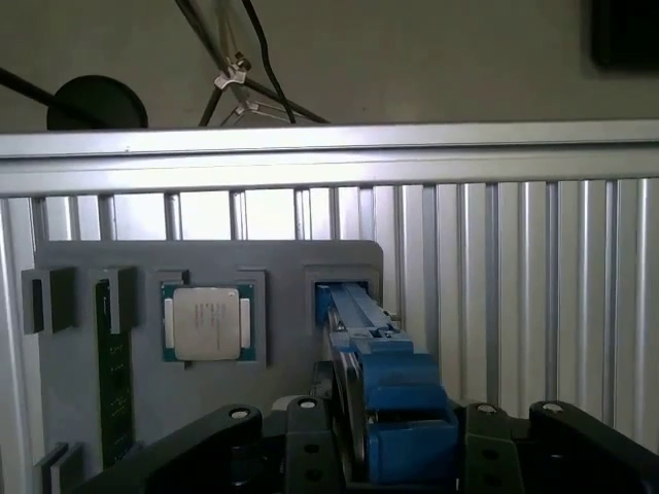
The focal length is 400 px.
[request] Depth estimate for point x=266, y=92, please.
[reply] about 75.8 centimeters
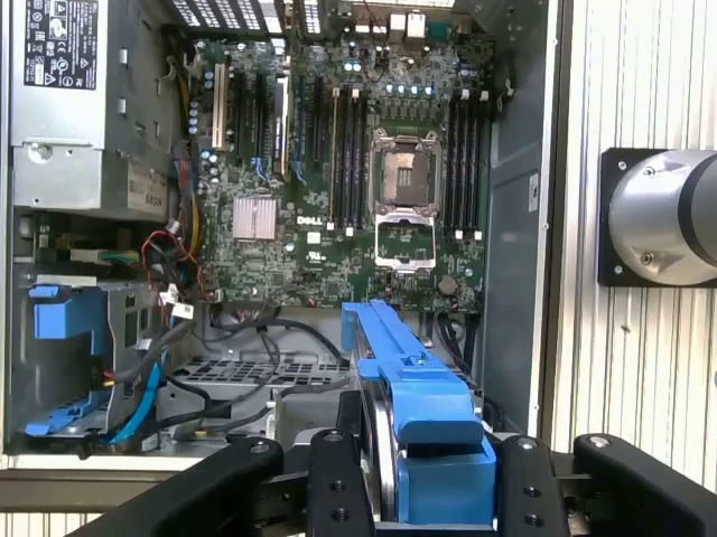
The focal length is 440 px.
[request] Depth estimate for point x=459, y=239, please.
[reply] about 46.9 centimeters
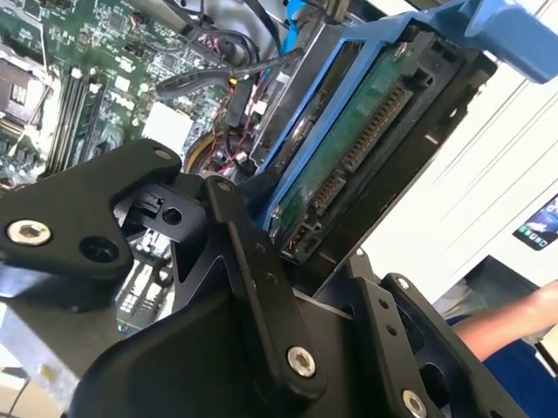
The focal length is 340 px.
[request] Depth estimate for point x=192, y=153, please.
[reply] about 33.0 centimeters
